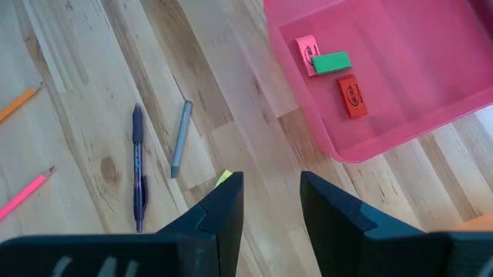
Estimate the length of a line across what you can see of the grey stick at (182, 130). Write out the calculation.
Real size ≈ 8.9 cm
Endpoints: (173, 178), (189, 101)
Apparent size = √((189 − 173)² + (178 − 101)²) = 79 px
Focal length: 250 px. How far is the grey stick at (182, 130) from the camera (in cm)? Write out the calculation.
Depth = focal length × real size / apparent size = 250 × 8.9 / 79 = 28.2 cm
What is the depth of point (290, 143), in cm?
28.5
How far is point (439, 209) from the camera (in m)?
0.272
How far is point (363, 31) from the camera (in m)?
0.301
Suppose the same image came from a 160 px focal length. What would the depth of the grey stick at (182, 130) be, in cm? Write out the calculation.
Depth = focal length × real size / apparent size = 160 × 8.9 / 79 = 18.0 cm
